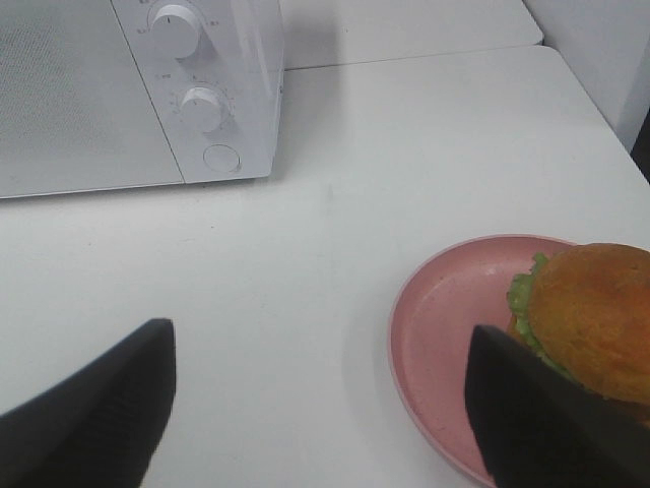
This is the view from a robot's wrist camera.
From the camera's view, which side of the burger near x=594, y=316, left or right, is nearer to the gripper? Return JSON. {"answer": "left"}
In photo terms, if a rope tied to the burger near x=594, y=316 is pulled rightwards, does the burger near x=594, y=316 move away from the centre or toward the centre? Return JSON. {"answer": "away from the centre"}
